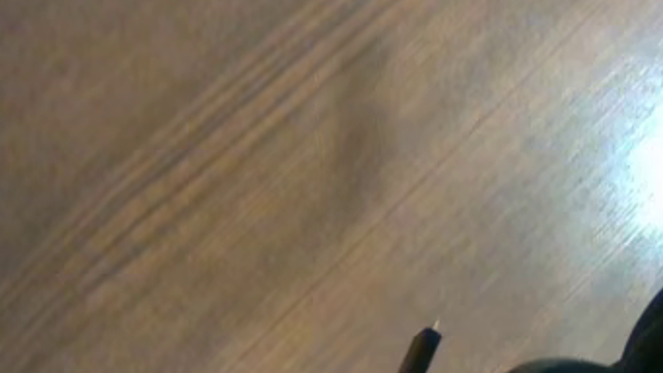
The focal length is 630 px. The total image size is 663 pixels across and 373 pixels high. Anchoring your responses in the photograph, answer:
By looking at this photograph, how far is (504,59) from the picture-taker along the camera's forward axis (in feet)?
1.106

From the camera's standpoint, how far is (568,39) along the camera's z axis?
0.339 meters

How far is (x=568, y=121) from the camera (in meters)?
0.337

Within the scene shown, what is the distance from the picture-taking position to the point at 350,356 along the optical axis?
1.064 feet

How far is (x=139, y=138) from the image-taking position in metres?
0.327

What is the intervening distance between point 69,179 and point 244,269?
9.1 centimetres

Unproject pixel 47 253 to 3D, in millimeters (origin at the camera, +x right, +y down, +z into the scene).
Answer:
(-132, 33, 322)

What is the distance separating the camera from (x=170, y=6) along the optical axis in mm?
331

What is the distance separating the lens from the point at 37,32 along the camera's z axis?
0.329m

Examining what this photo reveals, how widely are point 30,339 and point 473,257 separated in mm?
220

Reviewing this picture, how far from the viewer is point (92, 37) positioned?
1.080 feet

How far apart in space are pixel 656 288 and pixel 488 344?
105 mm

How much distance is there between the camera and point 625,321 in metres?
0.332

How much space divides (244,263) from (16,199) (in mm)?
107

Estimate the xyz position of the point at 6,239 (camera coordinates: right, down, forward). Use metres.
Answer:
(-0.149, 0.026, 0.322)

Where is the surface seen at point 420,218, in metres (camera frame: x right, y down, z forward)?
(0.048, 0.017, 0.330)

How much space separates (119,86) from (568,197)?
0.772 feet

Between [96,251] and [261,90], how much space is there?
111 millimetres
